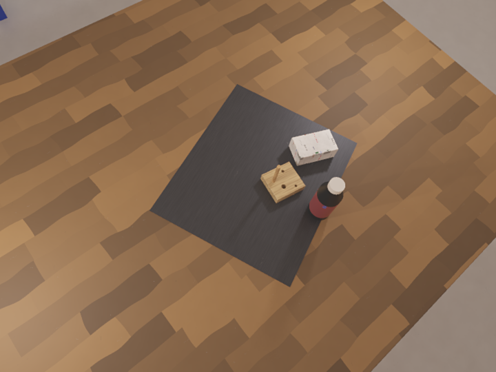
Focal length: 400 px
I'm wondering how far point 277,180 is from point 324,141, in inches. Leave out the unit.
5.6

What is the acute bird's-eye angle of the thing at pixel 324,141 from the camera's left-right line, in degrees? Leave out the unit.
18

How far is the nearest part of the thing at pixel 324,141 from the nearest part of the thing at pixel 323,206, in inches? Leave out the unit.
3.4

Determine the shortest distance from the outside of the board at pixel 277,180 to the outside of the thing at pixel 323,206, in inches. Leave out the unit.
1.2

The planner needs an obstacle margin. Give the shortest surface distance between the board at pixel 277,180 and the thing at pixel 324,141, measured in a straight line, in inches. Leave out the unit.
0.7

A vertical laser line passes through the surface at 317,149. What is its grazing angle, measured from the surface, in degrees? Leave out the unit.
90

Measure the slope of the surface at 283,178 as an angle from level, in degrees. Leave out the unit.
0

